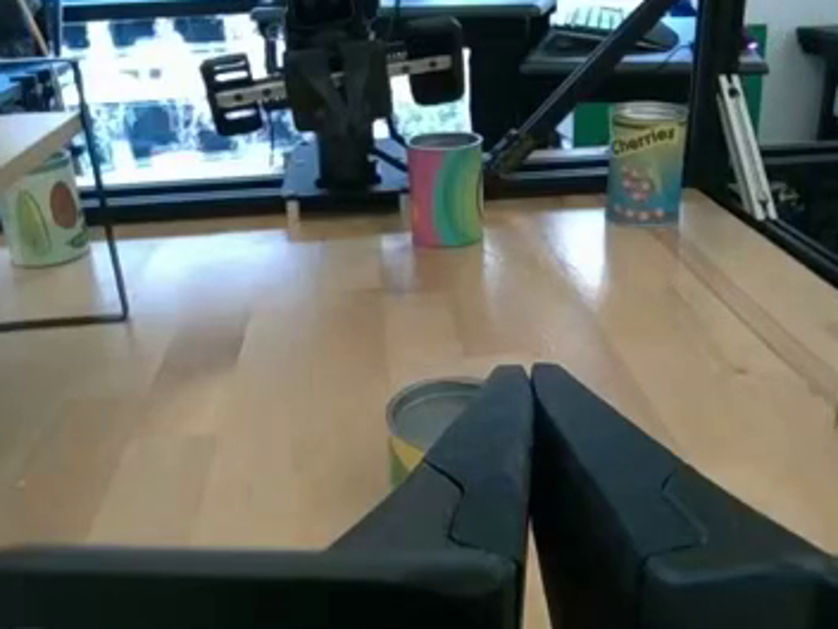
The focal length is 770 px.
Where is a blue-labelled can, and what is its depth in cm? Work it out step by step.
Location: (646, 163)
Endpoints: (643, 221), (650, 102)
Size in pixels = sqrt((650 - 643)**2 + (221 - 102)**2) = 119 px
True size ~ 10.4 cm
Distance from the camera = focal length * true size / size in pixels = 770 * 10.4 / 119 = 67.3 cm
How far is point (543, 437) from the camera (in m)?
0.085
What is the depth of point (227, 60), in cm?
54.6
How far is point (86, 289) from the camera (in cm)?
59.6
